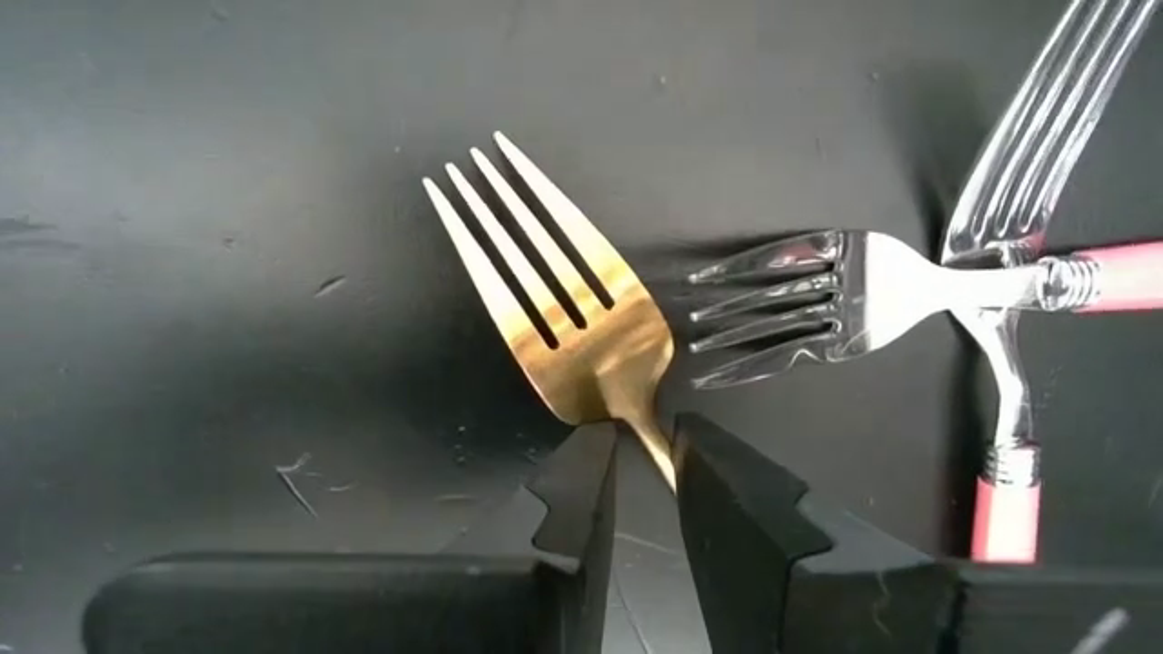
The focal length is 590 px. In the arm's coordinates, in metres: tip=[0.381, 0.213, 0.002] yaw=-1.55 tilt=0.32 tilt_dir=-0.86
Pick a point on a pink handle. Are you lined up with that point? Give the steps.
Pink handle: pixel (1007, 502)
Spot straight below the gripper: (639, 434)
Gap right in the image ≈ 0.085 m
Gap up in the image ≈ -0.022 m
Image right, in the arm's axes = (cos(yaw), sin(yaw)) = (cos(-1.55), sin(-1.55)) = (0.021, -1.000)
Image up, in the arm's axes = (-sin(yaw), cos(yaw)) = (1.000, 0.021)
Move = gap right · image right + gap up · image up = 0.085 · (0.021, -1.000) + (-0.022) · (1.000, 0.021) = (-0.020, -0.085) m
Target = tip + move = (0.381, 0.213) + (-0.020, -0.085) = (0.361, 0.128) m
Distance to move = √((-0.020)² + (-0.085)²) = 0.087 m
Lined up (within 0.02 m)? 0.087 ≥ 0.02, so no
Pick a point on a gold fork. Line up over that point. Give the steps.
Gold fork: pixel (595, 371)
Spot straight below the gripper: (639, 434)
Gap right in the image ≈ -0.009 m
Gap up in the image ≈ 0.012 m
Image right, in the arm's axes = (cos(yaw), sin(yaw)) = (cos(-1.55), sin(-1.55)) = (0.021, -1.000)
Image up, in the arm's axes = (-sin(yaw), cos(yaw)) = (1.000, 0.021)
Move = gap right · image right + gap up · image up = -0.009 · (0.021, -1.000) + 0.012 · (1.000, 0.021) = (0.012, 0.009) m
Target = tip + move = (0.381, 0.213) + (0.012, 0.009) = (0.393, 0.222) m
Distance to move = √(0.012² + 0.009²) = 0.015 m
Already lined up (within 0.02 m)? 0.015 < 0.02, so yes
